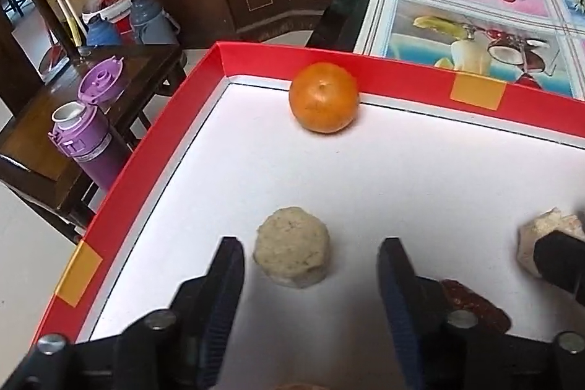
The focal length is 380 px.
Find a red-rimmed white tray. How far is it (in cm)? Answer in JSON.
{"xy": [447, 161], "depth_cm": 16.3}
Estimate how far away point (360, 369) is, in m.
0.114
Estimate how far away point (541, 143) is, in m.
0.164
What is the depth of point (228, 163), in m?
0.173
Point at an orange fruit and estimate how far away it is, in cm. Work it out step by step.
Location: (323, 96)
Edge pixels: (324, 62), (324, 133)
Span in pixels = 133 − 62 = 71 px
Actual span ≈ 3.1 cm
Distance from the camera = focal length × actual span ÷ span in pixels = 380 × 3.1 ÷ 71 = 16.6 cm
